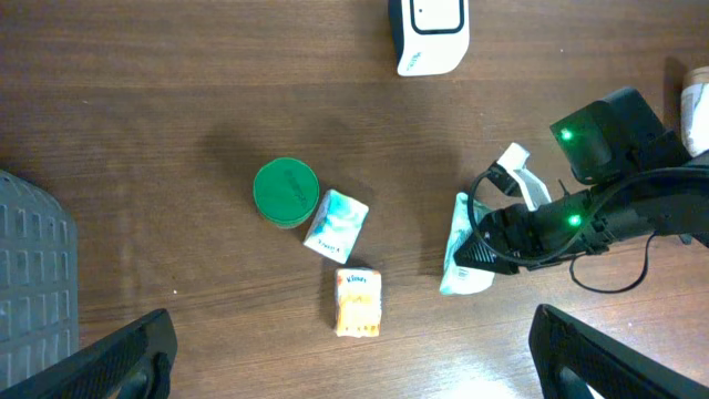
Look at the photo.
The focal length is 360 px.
Quick sanity check: is the green lid seen at (286, 187) closer than 60 centimeters to the end effector tips? yes
